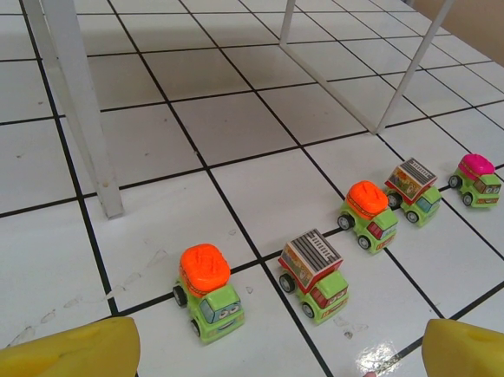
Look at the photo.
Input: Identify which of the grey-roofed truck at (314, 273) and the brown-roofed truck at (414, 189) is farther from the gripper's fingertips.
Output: the brown-roofed truck
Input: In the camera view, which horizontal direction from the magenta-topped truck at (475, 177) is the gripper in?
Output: left
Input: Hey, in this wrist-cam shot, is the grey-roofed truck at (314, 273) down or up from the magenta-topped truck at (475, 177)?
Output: down
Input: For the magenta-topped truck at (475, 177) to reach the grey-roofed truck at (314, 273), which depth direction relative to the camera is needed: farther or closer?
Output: closer
